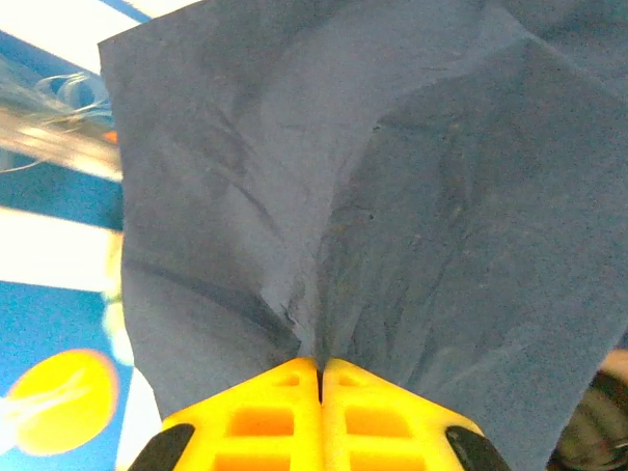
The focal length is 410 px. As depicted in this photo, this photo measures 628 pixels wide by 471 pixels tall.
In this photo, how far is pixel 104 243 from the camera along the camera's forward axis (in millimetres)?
744

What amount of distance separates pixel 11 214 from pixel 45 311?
0.167 m

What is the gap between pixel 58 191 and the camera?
69.7 centimetres

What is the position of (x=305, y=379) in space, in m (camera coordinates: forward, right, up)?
(0.080, -0.002, -0.028)

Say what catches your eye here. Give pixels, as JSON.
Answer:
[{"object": "dark blue napkin", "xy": [337, 192]}]

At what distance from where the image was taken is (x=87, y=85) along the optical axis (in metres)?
0.526

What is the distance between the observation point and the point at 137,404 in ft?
2.503

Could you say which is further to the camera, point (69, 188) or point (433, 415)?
point (69, 188)

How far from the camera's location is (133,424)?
2.479 ft

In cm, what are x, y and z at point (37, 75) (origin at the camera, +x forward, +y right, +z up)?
(51.4, -35.2, 20.5)

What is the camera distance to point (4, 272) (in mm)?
637

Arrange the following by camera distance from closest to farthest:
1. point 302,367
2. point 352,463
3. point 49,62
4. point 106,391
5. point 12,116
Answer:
point 352,463, point 302,367, point 49,62, point 12,116, point 106,391

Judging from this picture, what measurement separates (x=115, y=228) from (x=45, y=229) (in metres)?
0.114

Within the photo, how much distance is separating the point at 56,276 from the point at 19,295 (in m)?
0.059

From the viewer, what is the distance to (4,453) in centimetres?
62.1

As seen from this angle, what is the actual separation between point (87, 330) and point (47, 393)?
0.368 ft

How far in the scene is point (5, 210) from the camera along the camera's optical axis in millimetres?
643

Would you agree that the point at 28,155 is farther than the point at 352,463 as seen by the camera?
Yes
